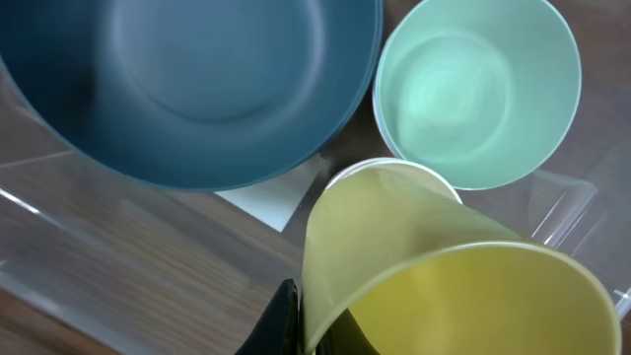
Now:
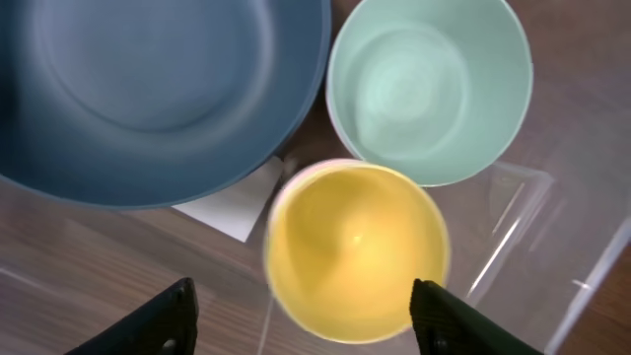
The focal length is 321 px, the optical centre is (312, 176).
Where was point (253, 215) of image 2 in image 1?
[291, 207]
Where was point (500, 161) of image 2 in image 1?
[540, 169]
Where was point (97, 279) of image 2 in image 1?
[146, 257]
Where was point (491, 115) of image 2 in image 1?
[535, 123]
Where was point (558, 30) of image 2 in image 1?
[612, 38]
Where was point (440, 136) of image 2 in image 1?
[480, 142]
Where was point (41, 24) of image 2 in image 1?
[118, 23]
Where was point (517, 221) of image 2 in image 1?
[555, 230]
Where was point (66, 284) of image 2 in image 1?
[119, 259]
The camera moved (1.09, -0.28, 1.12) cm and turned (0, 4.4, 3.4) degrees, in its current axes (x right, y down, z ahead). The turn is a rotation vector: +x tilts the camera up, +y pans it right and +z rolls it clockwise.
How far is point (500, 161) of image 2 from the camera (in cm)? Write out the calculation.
Match in image 1: (540, 169)
Lens distortion: small
Without the rotation = (540, 169) rotated by (0, -4.4, -3.4) degrees = (504, 157)
Shift in x = 504 - 500 = 4 px, too small to triangulate
Estimated depth ≈ 26.9 cm
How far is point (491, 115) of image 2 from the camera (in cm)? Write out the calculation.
Match in image 1: (535, 123)
Lens distortion: small
Without the rotation = (535, 123) rotated by (0, -4.4, -3.4) degrees = (497, 114)
Shift in x = 497 - 491 = 6 px, too small to triangulate
Estimated depth ≈ 20.7 cm
